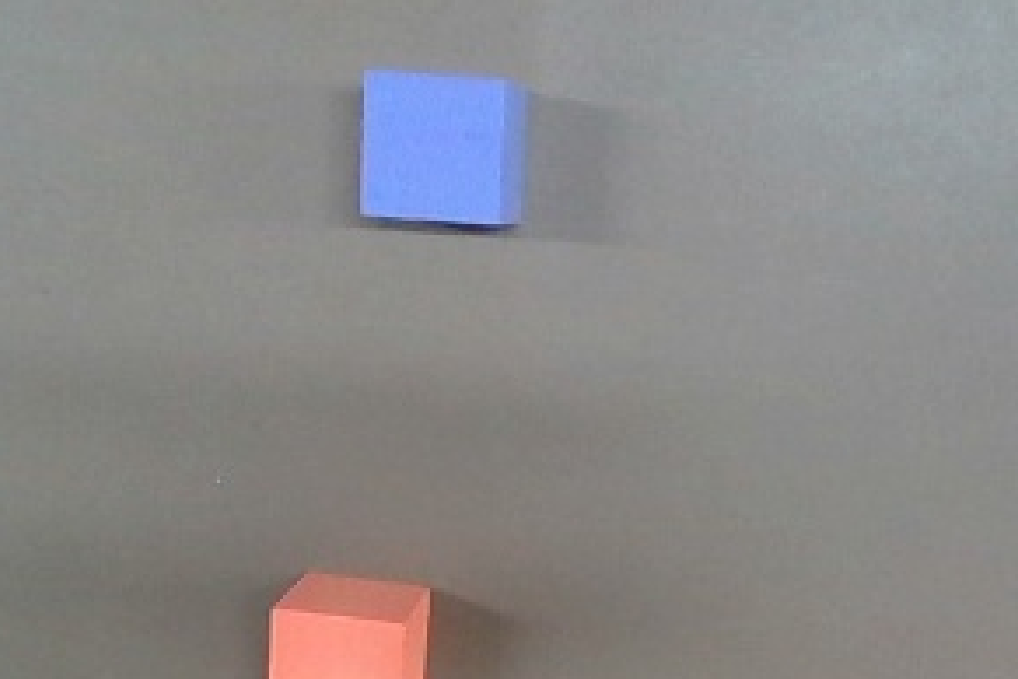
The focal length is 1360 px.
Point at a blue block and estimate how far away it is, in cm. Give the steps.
Position in the image: (446, 138)
Endpoints: (365, 144), (522, 153)
Apparent span = √((522 − 365)² + (153 − 144)²) = 157 px
Real span ≈ 6.6 cm
Depth = focal length × real span ÷ apparent span = 1360 × 6.6 ÷ 157 = 57.2 cm
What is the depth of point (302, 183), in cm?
63.6
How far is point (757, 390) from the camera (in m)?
0.65
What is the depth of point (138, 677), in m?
0.70
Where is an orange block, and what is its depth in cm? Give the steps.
Position in the image: (344, 631)
Endpoints: (272, 651), (422, 666)
Apparent span = √((422 − 272)² + (666 − 651)²) = 151 px
Real span ≈ 6.9 cm
Depth = focal length × real span ÷ apparent span = 1360 × 6.9 ÷ 151 = 62.1 cm
